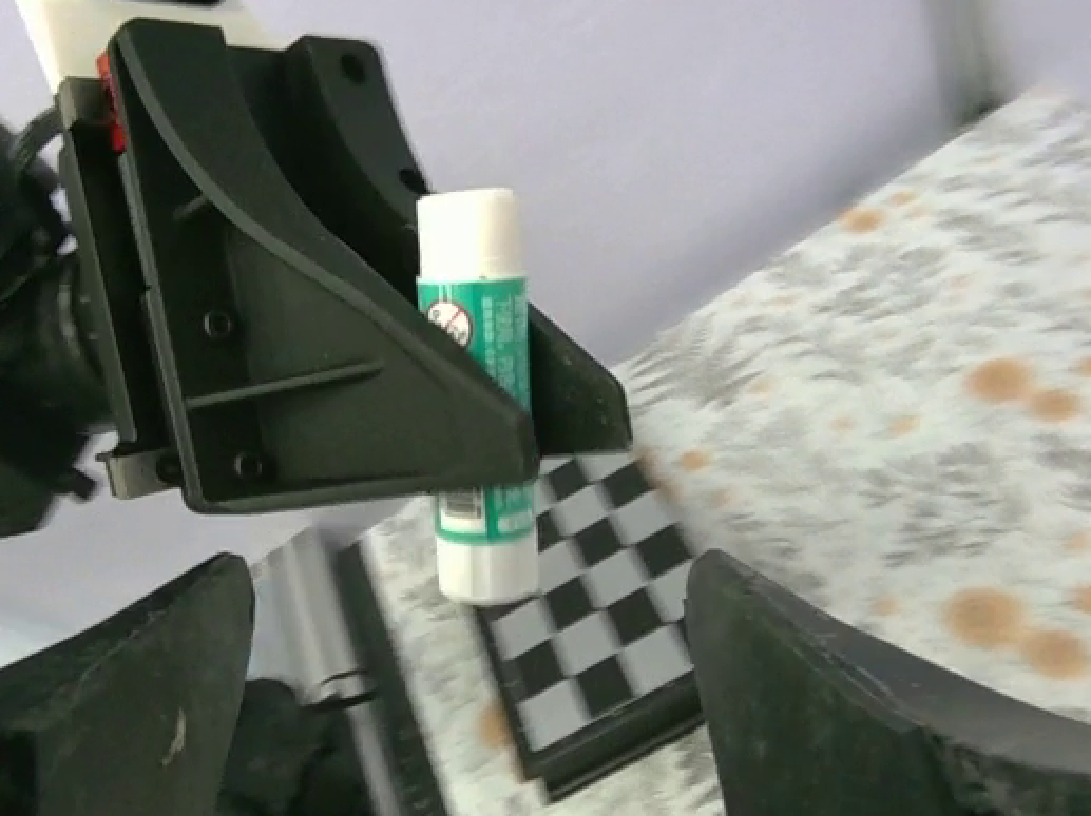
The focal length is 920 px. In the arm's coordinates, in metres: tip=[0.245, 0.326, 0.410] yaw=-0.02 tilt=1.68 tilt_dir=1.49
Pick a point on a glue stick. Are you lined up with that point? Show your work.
Glue stick: pixel (473, 275)
Going straight down, the gripper lands: below the picture
Offset right in the picture ~ 0.016 m
Offset up in the picture ~ 0.037 m
Picture right, in the arm's axes = (cos(yaw), sin(yaw)) = (cos(-0.02), sin(-0.02)) = (1.000, -0.020)
Picture up, in the arm's axes = (-sin(yaw), cos(yaw)) = (0.020, 1.000)
Move = offset right * picture right + offset up * picture up = 0.016 * (1.000, -0.020) + 0.037 * (0.020, 1.000) = (0.017, 0.037) m
Goal = tip + move = (0.245, 0.326) + (0.017, 0.037) = (0.262, 0.363) m
Distance to move = sqrt(0.017**2 + 0.037**2) = 0.041 m
Lined up (within 0.02 m)? 0.041 >= 0.02, so no
